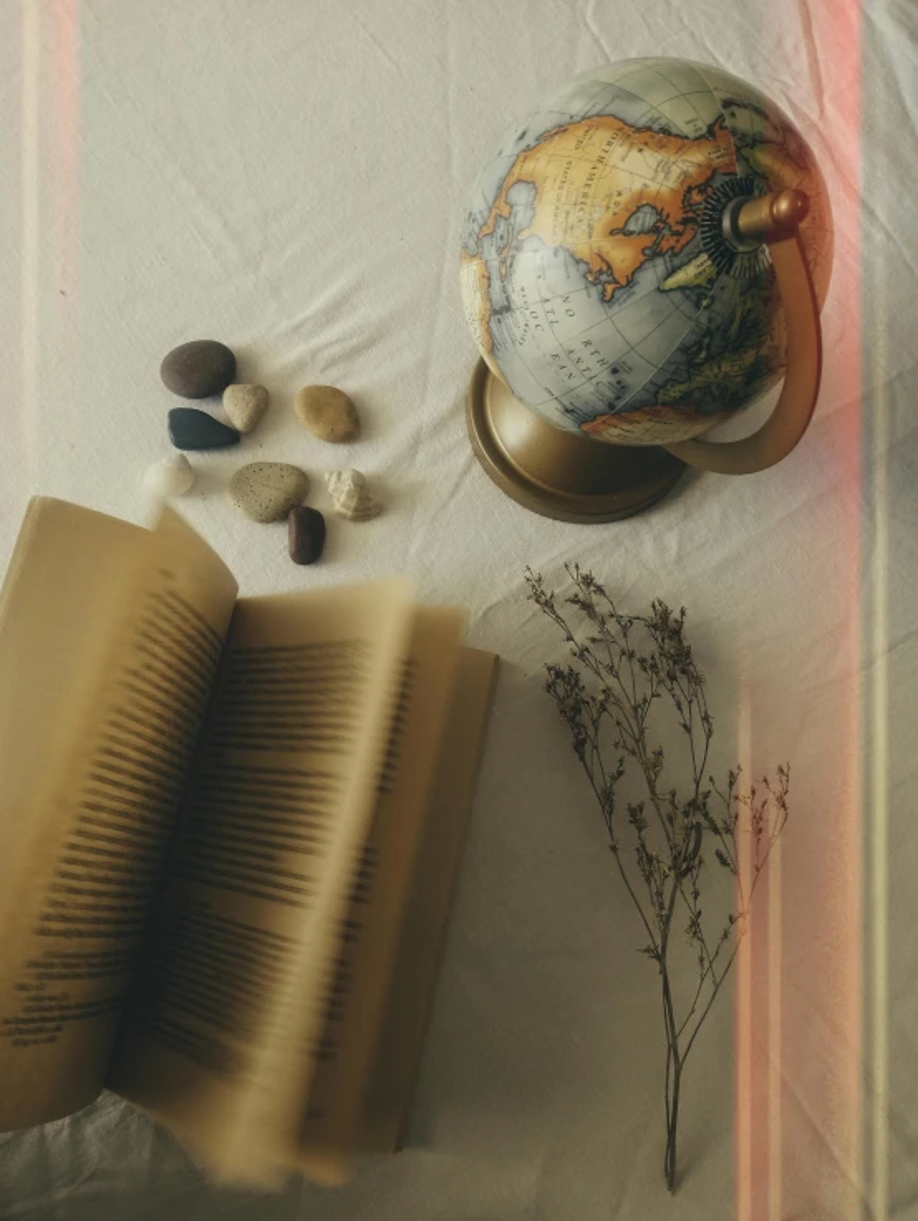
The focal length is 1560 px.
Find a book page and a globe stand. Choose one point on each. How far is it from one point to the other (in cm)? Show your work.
Book page: pixel (264, 873), depth ≈ 48.2 cm
Globe stand: pixel (560, 461), depth ≈ 58.0 cm
Difference across the image ≈ 16.8 cm
Depth difference = 58.0 − 48.2 = 9.8 cm
Distance = √(difference across the image² + depth difference²) = √(16.8² + 9.8²) = 19.4 cm
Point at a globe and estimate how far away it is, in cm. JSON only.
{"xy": [637, 250], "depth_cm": 46.0}
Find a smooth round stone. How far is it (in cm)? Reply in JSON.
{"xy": [267, 489], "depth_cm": 59.1}
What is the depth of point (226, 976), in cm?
48.2
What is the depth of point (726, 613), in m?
0.593
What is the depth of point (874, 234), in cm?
62.5
